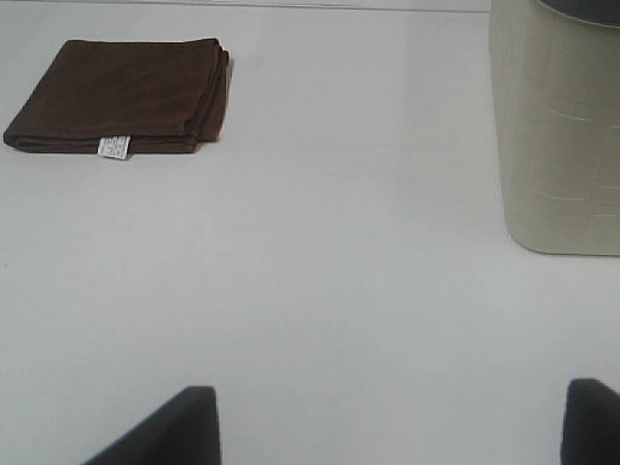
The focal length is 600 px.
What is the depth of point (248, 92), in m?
0.59
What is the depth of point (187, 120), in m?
0.53
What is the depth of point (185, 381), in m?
0.40
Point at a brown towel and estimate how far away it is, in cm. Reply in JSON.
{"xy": [157, 93], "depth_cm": 55.8}
